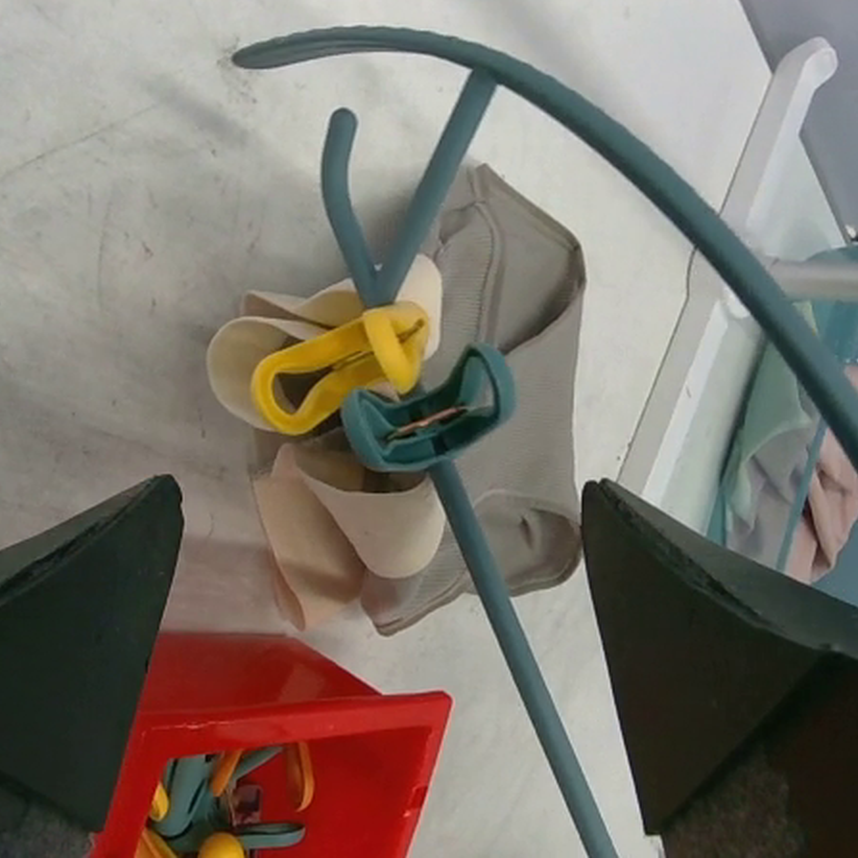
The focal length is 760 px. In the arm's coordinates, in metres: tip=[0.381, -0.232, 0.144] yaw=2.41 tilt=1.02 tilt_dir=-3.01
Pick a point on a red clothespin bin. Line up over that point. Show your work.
Red clothespin bin: pixel (381, 791)
Going straight down, the gripper lands at: (104, 407)
Offset right in the picture ≈ 0.059 m
Offset up in the picture ≈ -0.134 m
Picture right, in the arm's axes = (cos(yaw), sin(yaw)) = (cos(2.41), sin(2.41)) = (-0.744, 0.668)
Picture up, in the arm's axes = (-sin(yaw), cos(yaw)) = (-0.668, -0.744)
Move = offset right * picture right + offset up * picture up = 0.059 * (-0.744, 0.668) + (-0.134) * (-0.668, -0.744) = (0.046, 0.139) m
New position = tip + move = (0.381, -0.232) + (0.046, 0.139) = (0.427, -0.093) m
Distance to move = sqrt(0.046^2 + 0.139^2) = 0.146 m
Lined up to begin with (within 0.02 m)? 0.146 >= 0.02, so no
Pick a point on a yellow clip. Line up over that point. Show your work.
Yellow clip: pixel (384, 344)
Going straight down, the gripper lands at: (104, 407)
Offset right in the picture ≈ 0.011 m
Offset up in the picture ≈ 0.027 m
Picture right, in the arm's axes = (cos(yaw), sin(yaw)) = (cos(2.41), sin(2.41)) = (-0.744, 0.668)
Picture up, in the arm's axes = (-sin(yaw), cos(yaw)) = (-0.668, -0.744)
Move = offset right * picture right + offset up * picture up = 0.011 * (-0.744, 0.668) + 0.027 * (-0.668, -0.744) = (-0.026, -0.013) m
New position = tip + move = (0.381, -0.232) + (-0.026, -0.013) = (0.355, -0.245) m
Distance to move = sqrt((-0.026)^2 + (-0.013)^2) = 0.029 m
Lined up to begin with (within 0.02 m)? 0.029 >= 0.02, so no
